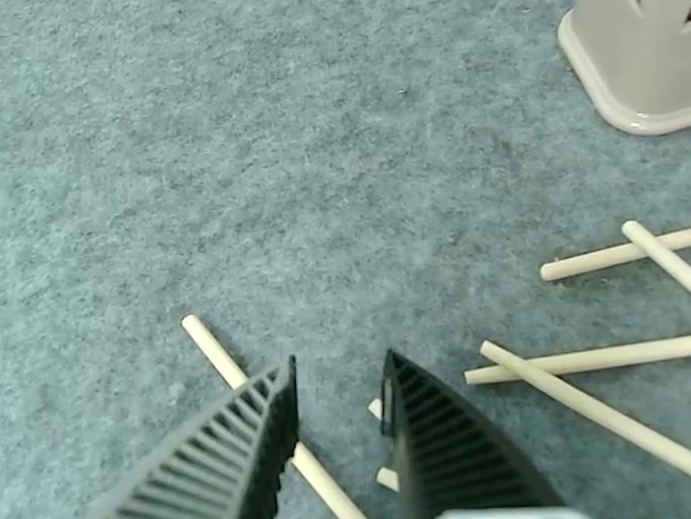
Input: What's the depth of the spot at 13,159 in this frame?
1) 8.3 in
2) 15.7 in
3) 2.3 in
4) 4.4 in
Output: 1
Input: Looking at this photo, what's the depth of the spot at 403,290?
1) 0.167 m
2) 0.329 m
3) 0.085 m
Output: 1
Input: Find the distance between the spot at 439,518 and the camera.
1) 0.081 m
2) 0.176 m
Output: 1
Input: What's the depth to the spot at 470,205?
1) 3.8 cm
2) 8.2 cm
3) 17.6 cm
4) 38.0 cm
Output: 3
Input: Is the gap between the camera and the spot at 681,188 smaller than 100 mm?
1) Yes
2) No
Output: 2
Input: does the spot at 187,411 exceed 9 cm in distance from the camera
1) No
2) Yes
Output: 2
